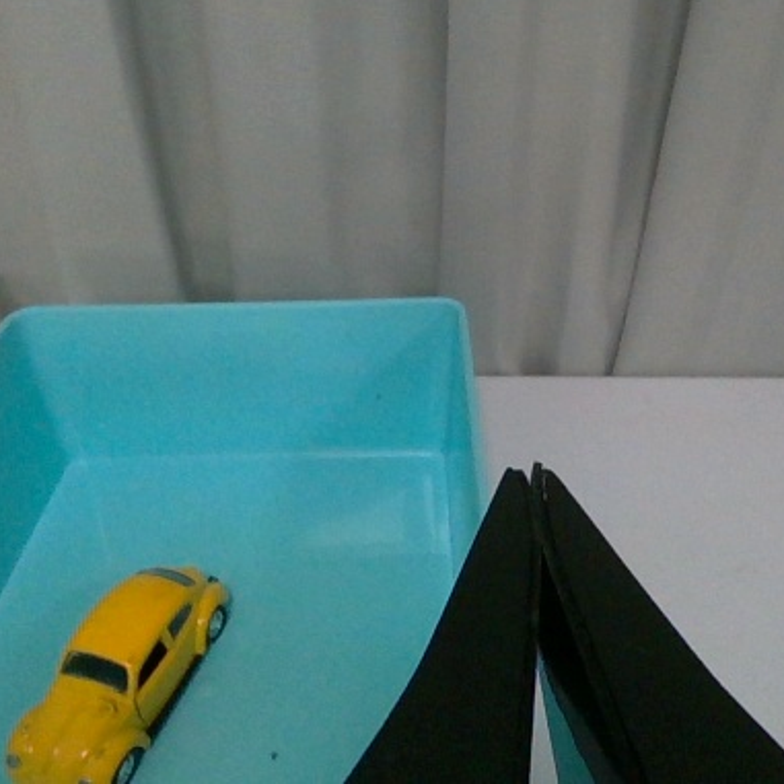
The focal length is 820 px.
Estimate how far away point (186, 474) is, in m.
0.467
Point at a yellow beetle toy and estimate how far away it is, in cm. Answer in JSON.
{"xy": [122, 702], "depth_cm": 31.2}
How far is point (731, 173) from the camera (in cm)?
45.6
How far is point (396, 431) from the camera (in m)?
0.476
